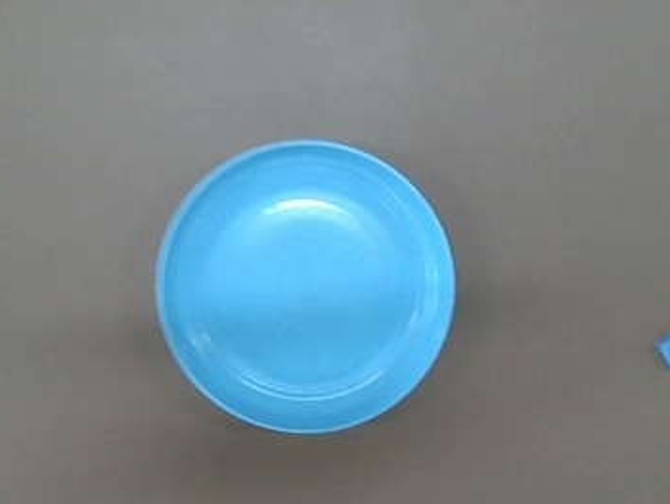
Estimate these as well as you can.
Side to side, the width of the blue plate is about 19.5 centimeters.
